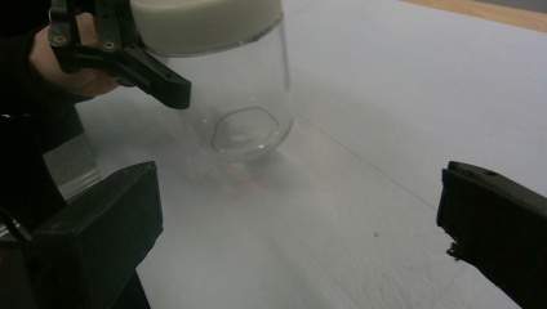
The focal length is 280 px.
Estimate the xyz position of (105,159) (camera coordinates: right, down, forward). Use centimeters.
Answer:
(-18.2, 0.5, 30.3)

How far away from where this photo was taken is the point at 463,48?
33.8cm

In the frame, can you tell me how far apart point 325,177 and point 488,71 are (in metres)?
0.226

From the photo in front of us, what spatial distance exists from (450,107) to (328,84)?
5.12 inches

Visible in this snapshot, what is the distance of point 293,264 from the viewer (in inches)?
7.87

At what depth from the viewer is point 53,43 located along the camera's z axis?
0.140m

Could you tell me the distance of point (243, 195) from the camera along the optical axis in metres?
0.246

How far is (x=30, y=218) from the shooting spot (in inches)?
16.63

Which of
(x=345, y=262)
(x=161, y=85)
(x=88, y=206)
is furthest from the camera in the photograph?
(x=345, y=262)

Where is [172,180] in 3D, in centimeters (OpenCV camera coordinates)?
(-9.7, 2.6, 26.9)

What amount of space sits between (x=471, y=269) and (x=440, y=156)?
0.317 feet

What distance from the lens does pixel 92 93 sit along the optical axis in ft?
0.833

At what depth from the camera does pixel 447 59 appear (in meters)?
0.329

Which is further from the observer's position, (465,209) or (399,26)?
(399,26)

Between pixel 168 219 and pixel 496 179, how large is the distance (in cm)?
22.9

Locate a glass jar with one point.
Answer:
(235,97)

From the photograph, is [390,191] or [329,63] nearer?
[390,191]

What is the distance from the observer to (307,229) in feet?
0.707
